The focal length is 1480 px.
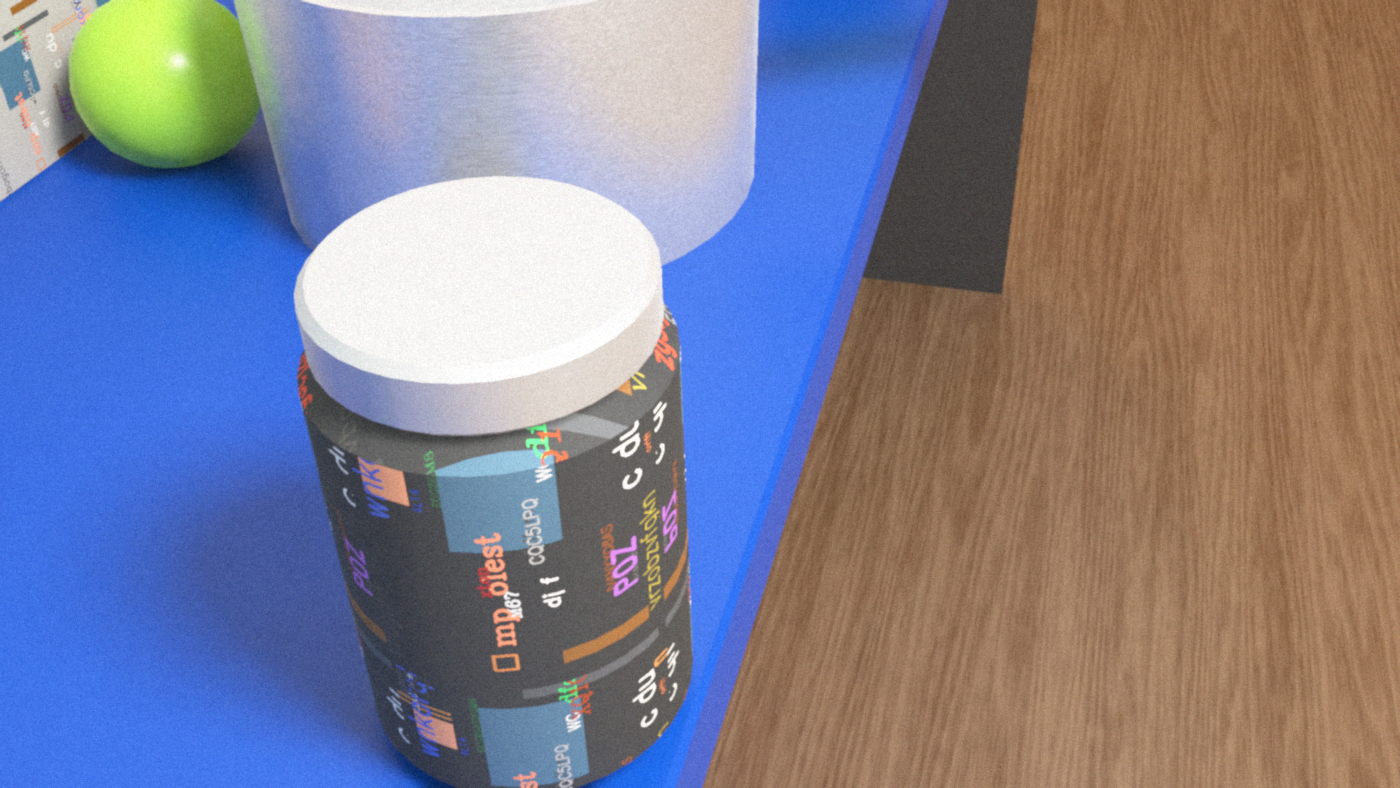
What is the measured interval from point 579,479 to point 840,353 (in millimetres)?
1672

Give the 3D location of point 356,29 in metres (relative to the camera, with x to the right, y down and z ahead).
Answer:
(-0.095, -0.101, 0.410)

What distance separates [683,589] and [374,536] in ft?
0.229

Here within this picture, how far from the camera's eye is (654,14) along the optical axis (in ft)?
1.379

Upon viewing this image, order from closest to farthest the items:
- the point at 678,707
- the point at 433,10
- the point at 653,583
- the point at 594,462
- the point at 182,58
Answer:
the point at 594,462, the point at 653,583, the point at 678,707, the point at 182,58, the point at 433,10

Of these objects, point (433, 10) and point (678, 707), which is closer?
point (678, 707)

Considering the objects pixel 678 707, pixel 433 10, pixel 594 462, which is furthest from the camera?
pixel 433 10

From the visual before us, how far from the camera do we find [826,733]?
4.707 feet

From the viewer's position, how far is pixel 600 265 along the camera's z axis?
267 millimetres

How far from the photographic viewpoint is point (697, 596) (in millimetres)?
360

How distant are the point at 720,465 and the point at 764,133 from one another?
186 mm

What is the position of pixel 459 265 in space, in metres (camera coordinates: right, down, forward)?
(-0.044, -0.023, 0.268)

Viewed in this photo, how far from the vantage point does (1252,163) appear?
2276 millimetres

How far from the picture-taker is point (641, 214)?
45.8 centimetres

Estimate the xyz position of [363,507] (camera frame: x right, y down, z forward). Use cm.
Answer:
(-6.1, 2.0, 26.7)

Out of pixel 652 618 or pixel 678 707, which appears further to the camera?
pixel 678 707

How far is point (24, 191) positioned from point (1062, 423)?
144.6 cm

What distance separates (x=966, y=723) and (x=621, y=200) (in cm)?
109.7

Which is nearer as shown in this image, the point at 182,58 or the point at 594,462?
the point at 594,462

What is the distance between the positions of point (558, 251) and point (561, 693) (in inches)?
3.43

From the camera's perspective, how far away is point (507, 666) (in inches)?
11.14

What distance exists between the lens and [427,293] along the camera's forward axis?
262mm

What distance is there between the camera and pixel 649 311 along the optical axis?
262mm
